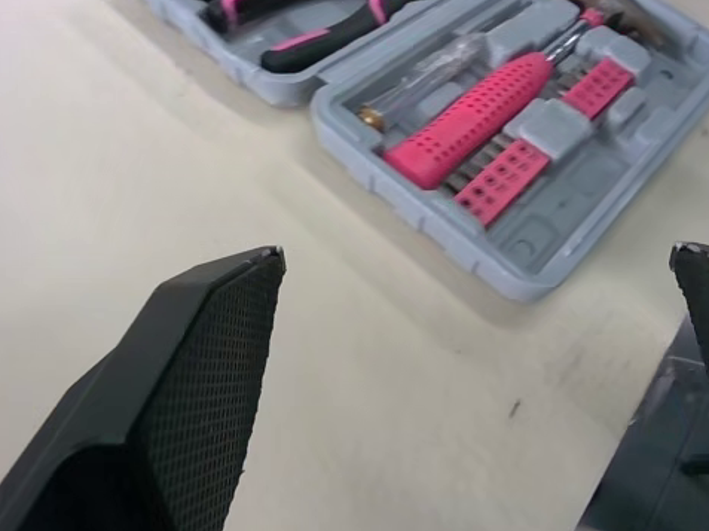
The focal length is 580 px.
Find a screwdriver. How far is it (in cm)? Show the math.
Position in the image: (431, 152)
Edge pixels: (485, 77), (514, 115)
Size in pixels = √((514 - 485)² + (115 - 77)²) = 48 px
True size ≈ 2.0 cm
Depth = focal length × true size / size in pixels = 580 × 2.0 / 48 = 24.2 cm
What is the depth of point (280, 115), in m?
0.241
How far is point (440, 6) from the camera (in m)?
0.279
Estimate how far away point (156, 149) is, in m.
0.226
